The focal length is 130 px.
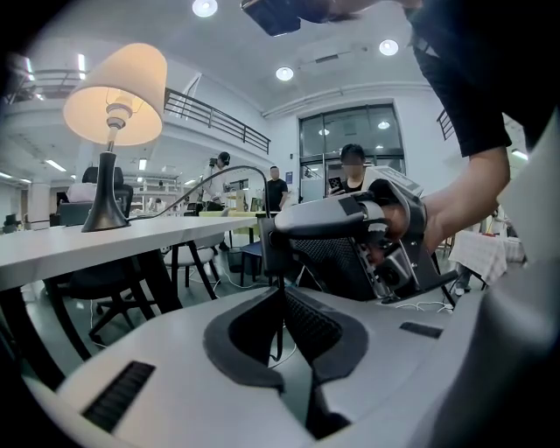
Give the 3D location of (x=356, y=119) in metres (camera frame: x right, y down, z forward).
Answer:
(2.578, -3.499, 3.434)

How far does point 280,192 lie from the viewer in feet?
8.72

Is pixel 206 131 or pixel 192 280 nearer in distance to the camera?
pixel 192 280

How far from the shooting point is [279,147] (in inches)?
187.17

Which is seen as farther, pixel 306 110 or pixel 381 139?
pixel 306 110

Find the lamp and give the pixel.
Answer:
(115, 96)

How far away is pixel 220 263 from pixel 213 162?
5.284ft

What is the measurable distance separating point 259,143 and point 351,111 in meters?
3.53

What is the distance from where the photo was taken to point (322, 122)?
404.4 centimetres

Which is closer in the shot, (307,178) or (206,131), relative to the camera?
(206,131)

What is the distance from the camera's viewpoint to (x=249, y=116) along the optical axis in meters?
3.99

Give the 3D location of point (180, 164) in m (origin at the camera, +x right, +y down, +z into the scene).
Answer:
(-3.256, -1.919, 3.522)

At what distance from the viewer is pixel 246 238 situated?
2.44 metres

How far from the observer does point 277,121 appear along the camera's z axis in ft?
15.23

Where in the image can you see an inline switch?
(267, 248)

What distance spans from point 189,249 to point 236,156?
342.7cm

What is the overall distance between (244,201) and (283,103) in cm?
510.2

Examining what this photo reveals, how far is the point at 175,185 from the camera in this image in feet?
8.42

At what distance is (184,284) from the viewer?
3.724 ft

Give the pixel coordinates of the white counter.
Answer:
(105, 249)
